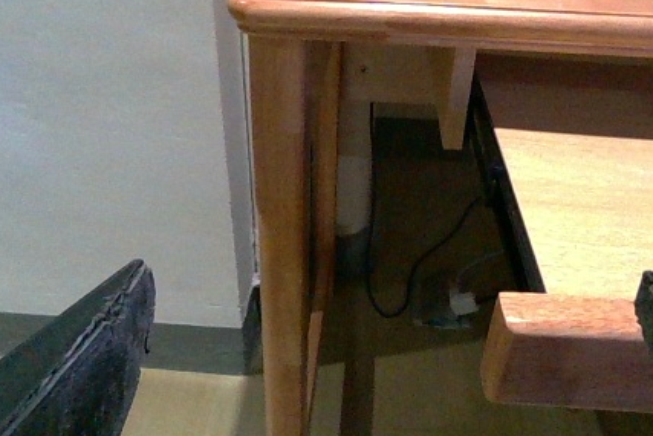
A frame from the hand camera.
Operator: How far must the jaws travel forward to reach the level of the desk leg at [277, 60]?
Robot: It's 295 mm.
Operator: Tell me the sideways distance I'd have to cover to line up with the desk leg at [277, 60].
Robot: Looks like 49 mm to the left.
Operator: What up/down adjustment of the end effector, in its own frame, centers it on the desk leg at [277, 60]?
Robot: Move the gripper 72 mm down.
